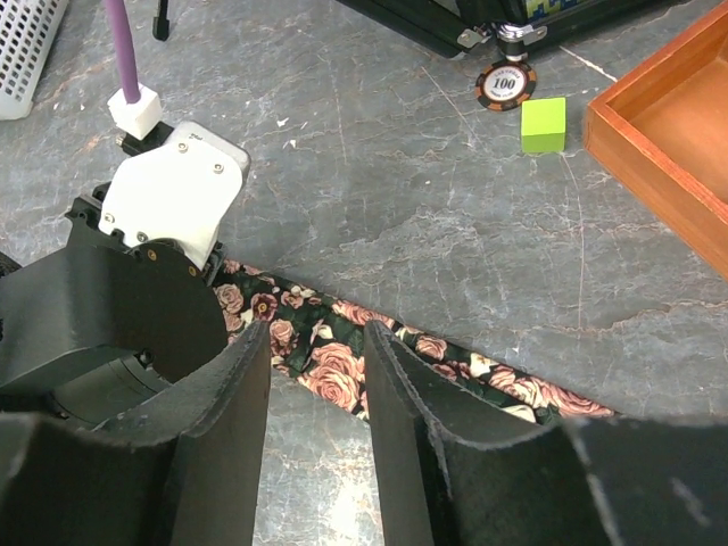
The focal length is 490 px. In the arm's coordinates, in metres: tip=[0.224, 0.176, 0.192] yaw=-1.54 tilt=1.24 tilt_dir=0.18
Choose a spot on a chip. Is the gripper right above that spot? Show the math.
Chip: pixel (506, 82)
Where the gripper would land: (439, 383)
Gap right in the picture: about 0.064 m
Gap up in the picture: about 0.201 m
Picture right, in the arm's axes = (cos(yaw), sin(yaw)) = (cos(-1.54), sin(-1.54)) = (0.031, -1.000)
Picture up, in the arm's axes = (-sin(yaw), cos(yaw)) = (1.000, 0.031)
Move = gap right * picture right + gap up * picture up = 0.064 * (0.031, -1.000) + 0.201 * (1.000, 0.031) = (0.203, -0.058) m
Target = tip + move = (0.224, 0.176) + (0.203, -0.058) = (0.427, 0.118) m
Length of the move = sqrt(0.203^2 + (-0.058)^2) = 0.211 m
Lined up (within 0.02 m)? 0.211 >= 0.02, so no
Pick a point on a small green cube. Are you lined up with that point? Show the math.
Small green cube: pixel (543, 110)
Where the gripper would land: (439, 383)
Gap right in the picture: about 0.082 m
Gap up in the picture: about 0.159 m
Picture right, in the arm's axes = (cos(yaw), sin(yaw)) = (cos(-1.54), sin(-1.54)) = (0.031, -1.000)
Picture up, in the arm's axes = (-sin(yaw), cos(yaw)) = (1.000, 0.031)
Move = gap right * picture right + gap up * picture up = 0.082 * (0.031, -1.000) + 0.159 * (1.000, 0.031) = (0.162, -0.077) m
Target = tip + move = (0.224, 0.176) + (0.162, -0.077) = (0.386, 0.099) m
Length of the move = sqrt(0.162^2 + (-0.077)^2) = 0.179 m
Lined up (within 0.02 m)? 0.179 >= 0.02, so no
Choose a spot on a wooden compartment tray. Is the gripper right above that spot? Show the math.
Wooden compartment tray: pixel (697, 124)
Where the gripper would land: (439, 383)
Gap right in the picture: about 0.162 m
Gap up in the picture: about 0.140 m
Picture right, in the arm's axes = (cos(yaw), sin(yaw)) = (cos(-1.54), sin(-1.54)) = (0.031, -1.000)
Picture up, in the arm's axes = (-sin(yaw), cos(yaw)) = (1.000, 0.031)
Move = gap right * picture right + gap up * picture up = 0.162 * (0.031, -1.000) + 0.140 * (1.000, 0.031) = (0.145, -0.158) m
Target = tip + move = (0.224, 0.176) + (0.145, -0.158) = (0.369, 0.018) m
Length of the move = sqrt(0.145^2 + (-0.158)^2) = 0.214 m
Lined up (within 0.02 m)? 0.214 >= 0.02, so no
